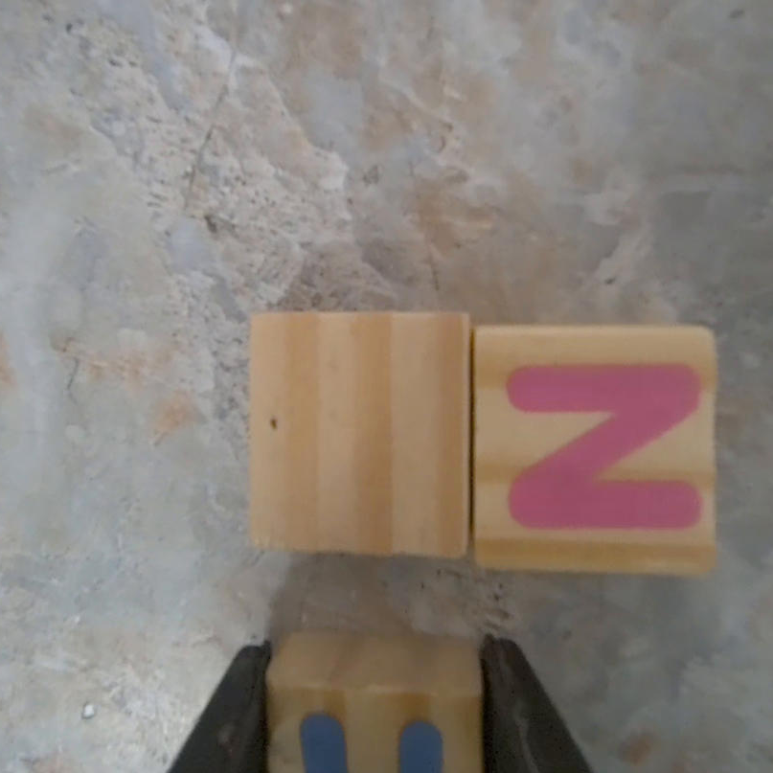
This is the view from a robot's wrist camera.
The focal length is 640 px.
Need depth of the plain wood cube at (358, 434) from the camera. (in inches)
The camera is 3.4 in from the plain wood cube at (358, 434).

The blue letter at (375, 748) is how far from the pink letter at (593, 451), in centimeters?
The distance is about 4.3 cm.

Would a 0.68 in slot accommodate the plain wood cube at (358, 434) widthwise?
No.

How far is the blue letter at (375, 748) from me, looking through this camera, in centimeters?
Depth: 7.7 cm.

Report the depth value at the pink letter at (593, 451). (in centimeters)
8.2 cm from the camera.

